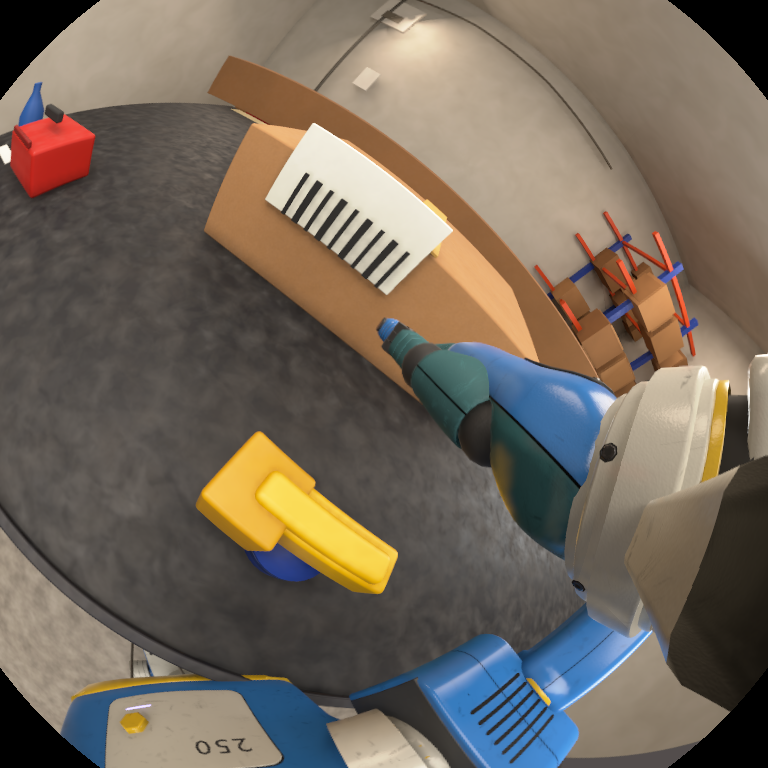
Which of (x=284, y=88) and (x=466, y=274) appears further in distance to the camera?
(x=284, y=88)

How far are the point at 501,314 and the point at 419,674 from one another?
0.599 metres

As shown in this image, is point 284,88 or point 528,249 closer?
point 284,88

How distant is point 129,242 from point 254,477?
53.2 centimetres

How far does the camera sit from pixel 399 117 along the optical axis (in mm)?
2238

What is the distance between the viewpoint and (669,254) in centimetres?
220.4

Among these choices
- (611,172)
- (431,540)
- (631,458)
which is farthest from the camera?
(611,172)

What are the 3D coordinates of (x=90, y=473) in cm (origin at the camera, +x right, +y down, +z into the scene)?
(-34.8, 10.6, 20.1)

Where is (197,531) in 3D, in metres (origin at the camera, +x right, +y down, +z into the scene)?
(-0.226, 0.179, 0.266)

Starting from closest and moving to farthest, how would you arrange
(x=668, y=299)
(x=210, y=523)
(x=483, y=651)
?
(x=483, y=651) → (x=210, y=523) → (x=668, y=299)

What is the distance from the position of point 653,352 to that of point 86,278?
3.725 m

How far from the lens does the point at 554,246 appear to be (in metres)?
2.804

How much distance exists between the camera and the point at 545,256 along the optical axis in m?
2.923

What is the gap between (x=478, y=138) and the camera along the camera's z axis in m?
2.226

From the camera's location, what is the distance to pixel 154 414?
0.969 feet

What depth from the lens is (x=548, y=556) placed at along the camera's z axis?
73.6 centimetres

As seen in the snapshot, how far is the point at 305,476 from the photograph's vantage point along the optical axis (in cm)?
26.6

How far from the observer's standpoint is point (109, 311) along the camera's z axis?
0.292 metres

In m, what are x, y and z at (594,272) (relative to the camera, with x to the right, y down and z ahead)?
(2.713, -1.437, 2.821)

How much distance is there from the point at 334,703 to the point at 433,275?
69.1 cm

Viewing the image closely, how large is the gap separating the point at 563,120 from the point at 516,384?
12.707 feet

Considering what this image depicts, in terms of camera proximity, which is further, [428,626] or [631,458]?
[428,626]

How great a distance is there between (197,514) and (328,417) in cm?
27.2
